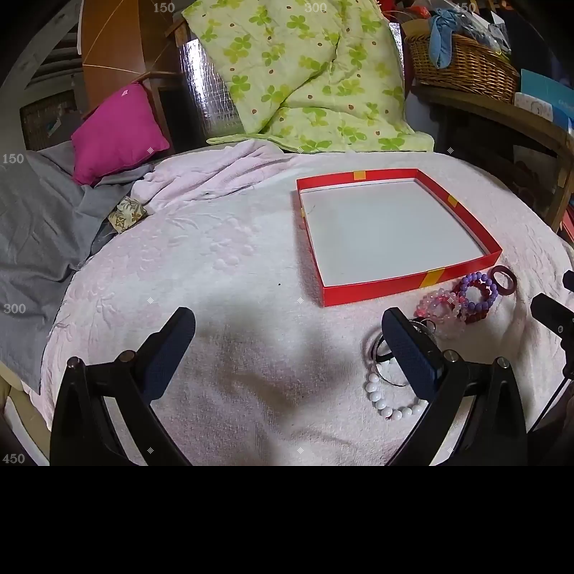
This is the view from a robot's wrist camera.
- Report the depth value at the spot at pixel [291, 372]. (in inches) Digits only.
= 6.9
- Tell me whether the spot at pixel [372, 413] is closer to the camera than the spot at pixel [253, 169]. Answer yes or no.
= yes
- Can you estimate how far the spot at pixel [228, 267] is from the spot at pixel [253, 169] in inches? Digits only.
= 13.0
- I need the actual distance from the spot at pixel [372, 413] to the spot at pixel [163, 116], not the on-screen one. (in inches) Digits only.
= 41.0
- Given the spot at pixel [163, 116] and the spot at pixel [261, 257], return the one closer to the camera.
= spot at pixel [261, 257]
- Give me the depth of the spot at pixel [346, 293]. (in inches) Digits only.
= 8.1
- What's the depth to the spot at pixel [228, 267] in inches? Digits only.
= 11.5
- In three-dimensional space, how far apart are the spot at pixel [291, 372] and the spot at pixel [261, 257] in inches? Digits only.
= 6.4
